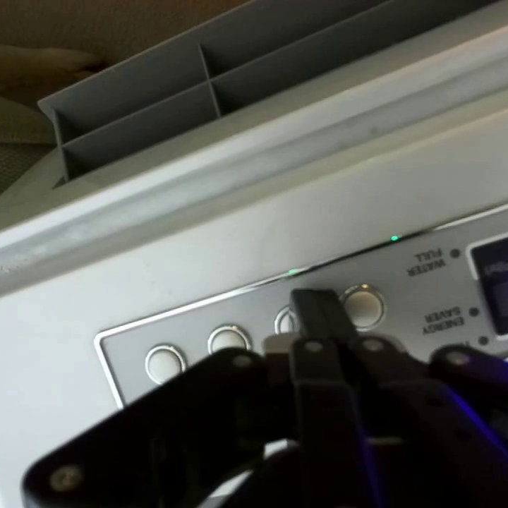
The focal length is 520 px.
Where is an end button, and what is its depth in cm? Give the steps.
Position in the image: (164, 364)
Edge pixels: (147, 372), (179, 353)
Apparent span = √((179 - 147)² + (372 - 353)²) = 37 px
Physical span ≈ 1.5 cm
Distance = focal length × physical span / apparent span = 520 × 1.5 / 37 = 21.1 cm
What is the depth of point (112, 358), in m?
0.201
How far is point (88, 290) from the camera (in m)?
0.198
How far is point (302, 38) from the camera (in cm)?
22.8
